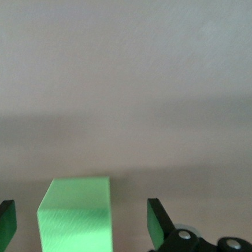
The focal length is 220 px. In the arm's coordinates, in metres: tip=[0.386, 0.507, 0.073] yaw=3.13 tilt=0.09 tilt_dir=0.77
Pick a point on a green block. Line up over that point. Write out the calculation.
Green block: at (75, 212)
Going straight down, the gripper lands at: (90, 165)
Gap right in the image ~ -0.005 m
Gap up in the image ~ -0.011 m
Image right, in the arm's axes = (cos(yaw), sin(yaw)) = (cos(3.13), sin(3.13)) = (-1.000, 0.012)
Image up, in the arm's axes = (-sin(yaw), cos(yaw)) = (-0.012, -1.000)
Move = gap right * image right + gap up * image up = -0.005 * (-1.000, 0.012) + (-0.011) * (-0.012, -1.000) = (0.005, 0.011) m
Target = tip + move = (0.386, 0.507) + (0.005, 0.011) = (0.391, 0.518) m
Length of the move = sqrt(0.005**2 + 0.011**2) = 0.012 m
Lined up to begin with (within 0.02 m)? 0.012 < 0.02, so yes
